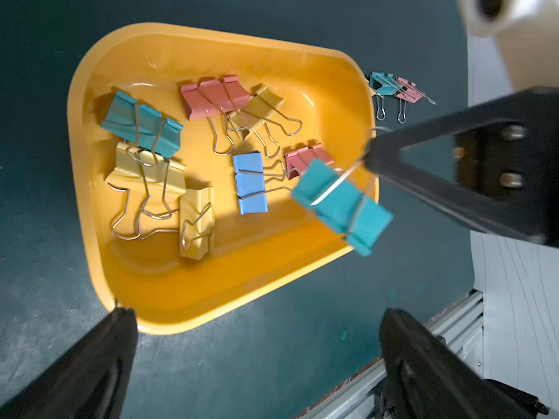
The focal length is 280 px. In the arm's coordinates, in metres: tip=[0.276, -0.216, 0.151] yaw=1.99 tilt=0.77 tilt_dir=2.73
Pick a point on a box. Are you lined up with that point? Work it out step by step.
Box: at (133, 271)
Spot straight below the gripper: (152, 244)
Offset right in the image ≈ -0.014 m
Offset up in the image ≈ -0.015 m
Image right, in the arm's axes = (cos(yaw), sin(yaw)) = (cos(1.99), sin(1.99)) = (-0.407, 0.913)
Image up, in the arm's axes = (-sin(yaw), cos(yaw)) = (-0.913, -0.407)
Move = offset right × image right + offset up × image up = -0.014 × (-0.407, 0.913) + (-0.015) × (-0.913, -0.407) = (0.019, -0.007) m
New position = tip + move = (0.276, -0.216) + (0.019, -0.007) = (0.295, -0.223) m
Length of the move = √(0.019² + (-0.007)²) = 0.02025 m
Lined up (within 0.02 m)? 0.02025 ≥ 0.02, so no
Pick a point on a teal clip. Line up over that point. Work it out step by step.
Teal clip: at (341, 203)
Spot straight below the gripper: (152, 244)
Offset right in the image ≈ 0.057 m
Offset up in the image ≈ 0.036 m
Image right, in the arm's axes = (cos(yaw), sin(yaw)) = (cos(1.99), sin(1.99)) = (-0.407, 0.913)
Image up, in the arm's axes = (-sin(yaw), cos(yaw)) = (-0.913, -0.407)
Move = offset right × image right + offset up × image up = 0.057 × (-0.407, 0.913) + 0.036 × (-0.913, -0.407) = (-0.056, 0.037) m
New position = tip + move = (0.276, -0.216) + (-0.056, 0.037) = (0.220, -0.179) m
Length of the move = √((-0.056)² + 0.037²) = 0.067 m
Lined up before moving (within 0.02 m)? 0.067 ≥ 0.02, so no
